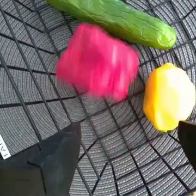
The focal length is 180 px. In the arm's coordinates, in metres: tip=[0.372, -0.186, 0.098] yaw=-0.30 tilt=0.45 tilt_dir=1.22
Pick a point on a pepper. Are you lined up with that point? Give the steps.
Pepper: at (170, 98)
Where the gripper would land: (121, 121)
Gap right in the picture ~ 0.047 m
Gap up in the picture ~ 0.024 m
Picture right, in the arm's axes = (cos(yaw), sin(yaw)) = (cos(-0.30), sin(-0.30)) = (0.955, -0.296)
Picture up, in the arm's axes = (-sin(yaw), cos(yaw)) = (0.296, 0.955)
Move = gap right * picture right + gap up * picture up = 0.047 * (0.955, -0.296) + 0.024 * (0.296, 0.955) = (0.052, 0.009) m
Goal = tip + move = (0.372, -0.186) + (0.052, 0.009) = (0.424, -0.177) m
Distance to move = sqrt(0.052**2 + 0.009**2) = 0.053 m
Lined up (within 0.02 m)? 0.053 >= 0.02, so no
